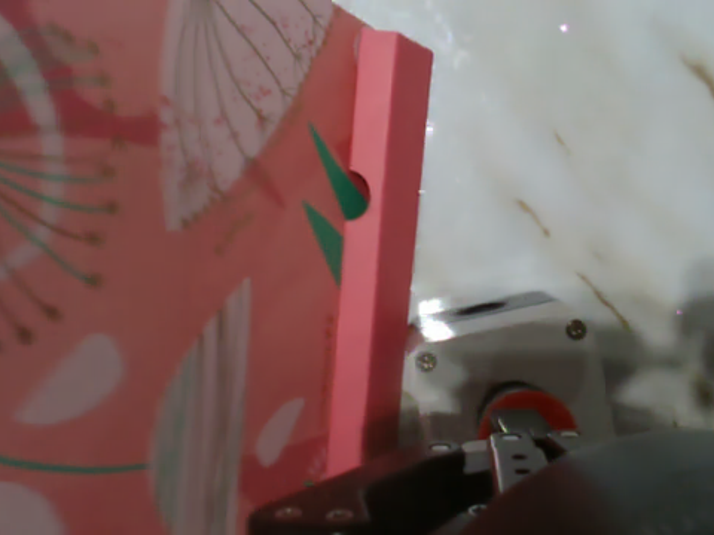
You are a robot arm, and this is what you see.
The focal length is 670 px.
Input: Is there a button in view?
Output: yep
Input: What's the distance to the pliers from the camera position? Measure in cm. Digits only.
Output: pliers not visible
